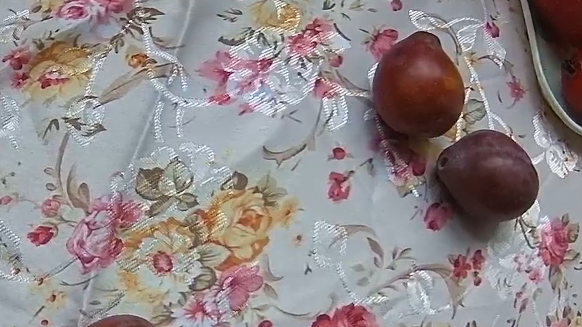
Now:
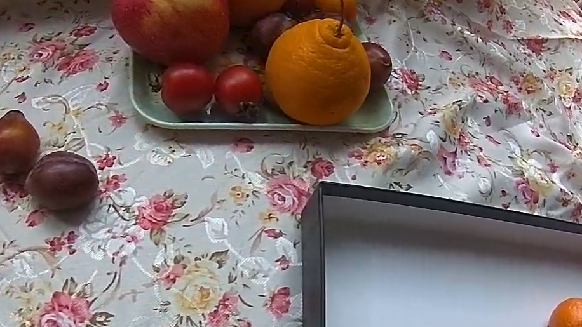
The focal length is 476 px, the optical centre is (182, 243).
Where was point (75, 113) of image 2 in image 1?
[469, 58]
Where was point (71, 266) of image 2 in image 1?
[475, 304]
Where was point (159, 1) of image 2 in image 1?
out of view
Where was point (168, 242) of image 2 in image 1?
[562, 287]
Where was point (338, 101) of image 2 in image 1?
out of view
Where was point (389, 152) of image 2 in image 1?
out of view
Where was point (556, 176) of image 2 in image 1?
out of view
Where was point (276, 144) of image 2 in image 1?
out of view
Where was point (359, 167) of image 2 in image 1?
out of view
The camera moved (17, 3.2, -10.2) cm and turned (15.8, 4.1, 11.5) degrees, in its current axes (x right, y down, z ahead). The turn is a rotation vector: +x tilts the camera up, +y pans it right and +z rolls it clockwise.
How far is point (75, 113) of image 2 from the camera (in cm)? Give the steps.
Same point in image 1: (469, 58)
Lens distortion: too large to triangulate
Depth ≈ 30.0 cm
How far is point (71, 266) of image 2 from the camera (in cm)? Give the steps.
Same point in image 1: (475, 304)
Lens distortion: too large to triangulate
Depth ≈ 25.9 cm
